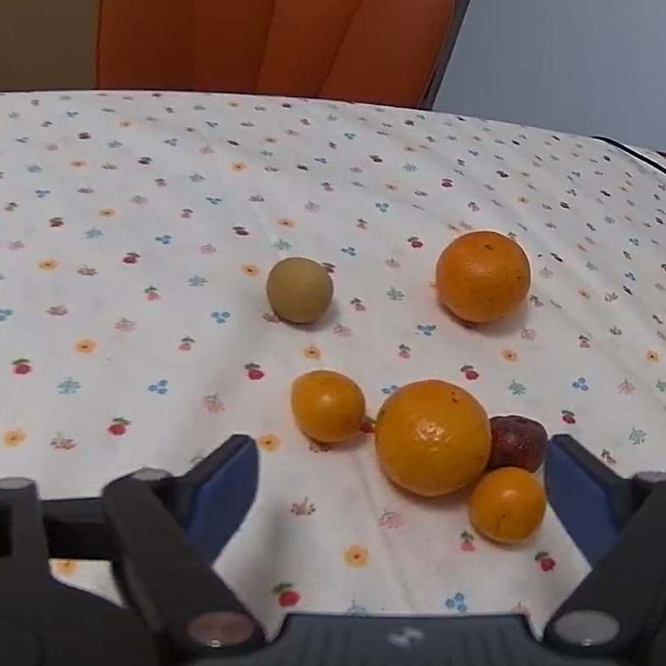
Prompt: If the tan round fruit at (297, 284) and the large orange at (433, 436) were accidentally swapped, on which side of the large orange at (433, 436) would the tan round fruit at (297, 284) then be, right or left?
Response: right

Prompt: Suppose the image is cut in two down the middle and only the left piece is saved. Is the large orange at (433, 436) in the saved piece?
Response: no

